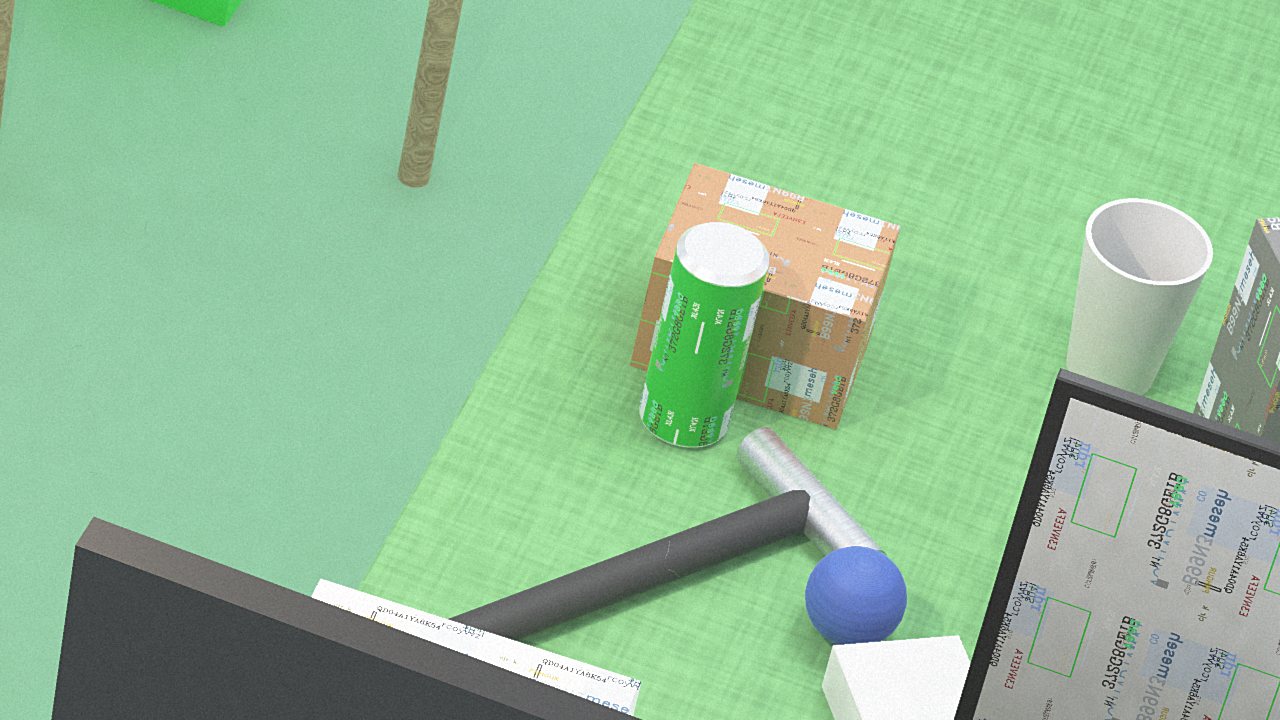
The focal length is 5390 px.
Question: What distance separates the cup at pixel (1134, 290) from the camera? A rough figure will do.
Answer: ~3.1 meters

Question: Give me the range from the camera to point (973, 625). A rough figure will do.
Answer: ~3.0 meters

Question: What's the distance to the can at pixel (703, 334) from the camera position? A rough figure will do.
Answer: ~3.0 meters

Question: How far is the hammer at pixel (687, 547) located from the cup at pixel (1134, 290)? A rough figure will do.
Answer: ~0.3 meters

